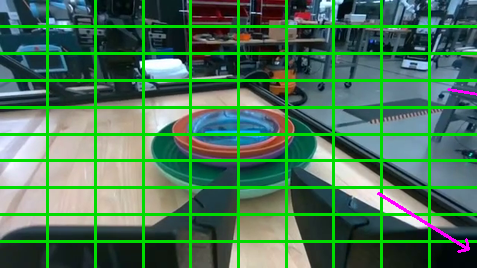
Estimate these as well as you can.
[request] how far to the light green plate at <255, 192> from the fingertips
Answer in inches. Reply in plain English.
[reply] Close to 7.4 inches.
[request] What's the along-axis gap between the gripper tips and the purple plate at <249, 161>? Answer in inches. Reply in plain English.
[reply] Still 8.1 inches.
